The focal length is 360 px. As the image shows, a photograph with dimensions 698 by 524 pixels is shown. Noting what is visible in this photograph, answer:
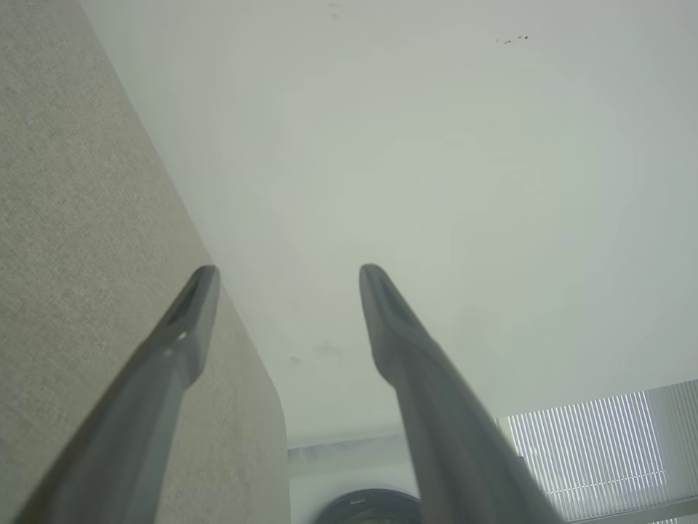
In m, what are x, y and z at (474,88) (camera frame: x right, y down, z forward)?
(0.197, -0.275, 0.580)

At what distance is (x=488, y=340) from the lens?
1.020m

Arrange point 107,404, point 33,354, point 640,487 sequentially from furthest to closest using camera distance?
point 640,487 > point 33,354 > point 107,404

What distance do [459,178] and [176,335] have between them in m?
0.674

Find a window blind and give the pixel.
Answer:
(622, 443)

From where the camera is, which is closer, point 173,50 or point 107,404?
point 107,404

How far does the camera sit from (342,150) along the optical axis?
60.1 centimetres

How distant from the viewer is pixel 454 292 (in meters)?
0.877

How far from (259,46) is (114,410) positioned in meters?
0.539

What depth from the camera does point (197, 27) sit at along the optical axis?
17.43 inches

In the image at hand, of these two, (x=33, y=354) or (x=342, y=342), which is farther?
(x=342, y=342)

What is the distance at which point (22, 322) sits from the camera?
15.9 centimetres

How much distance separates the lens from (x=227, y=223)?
25.24 inches

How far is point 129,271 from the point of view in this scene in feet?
0.844

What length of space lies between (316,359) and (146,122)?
0.695 m

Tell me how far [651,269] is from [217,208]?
103.2cm

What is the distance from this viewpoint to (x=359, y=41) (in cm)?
50.2

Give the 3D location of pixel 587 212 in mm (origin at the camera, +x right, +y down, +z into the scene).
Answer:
(488, -102, 784)
